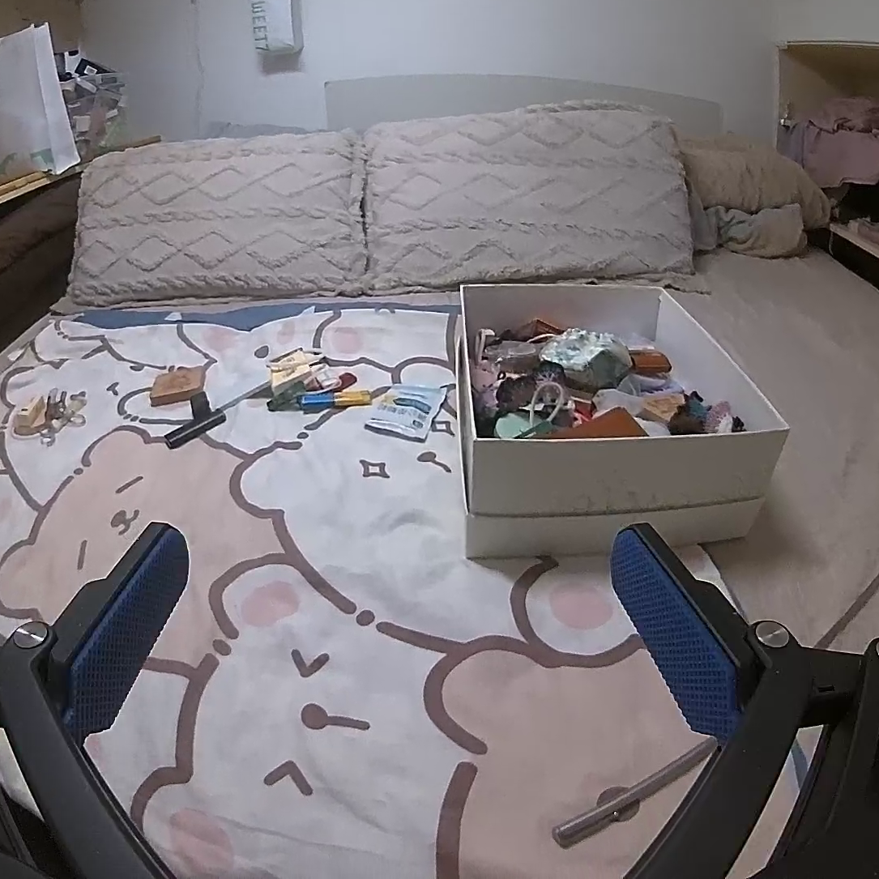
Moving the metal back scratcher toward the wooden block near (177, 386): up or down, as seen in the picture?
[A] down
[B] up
B
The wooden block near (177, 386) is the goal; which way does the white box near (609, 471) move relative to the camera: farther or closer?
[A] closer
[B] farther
B
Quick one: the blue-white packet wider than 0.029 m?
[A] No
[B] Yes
B
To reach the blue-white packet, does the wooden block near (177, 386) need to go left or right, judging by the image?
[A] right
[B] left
A
